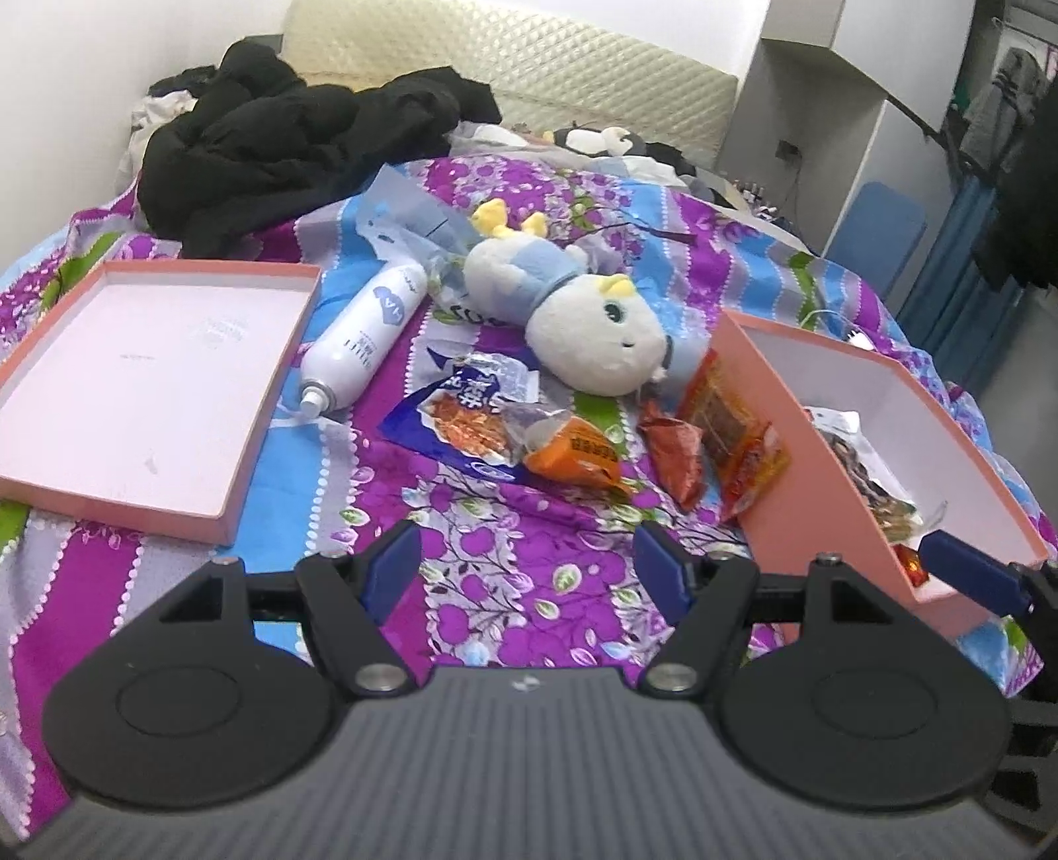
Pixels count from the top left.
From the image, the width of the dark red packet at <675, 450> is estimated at 5 cm.
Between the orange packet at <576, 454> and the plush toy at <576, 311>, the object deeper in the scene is the plush toy.
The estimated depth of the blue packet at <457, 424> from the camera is 39 cm.
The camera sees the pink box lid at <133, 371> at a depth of 35 cm.
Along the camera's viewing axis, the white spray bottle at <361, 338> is 39 cm out.
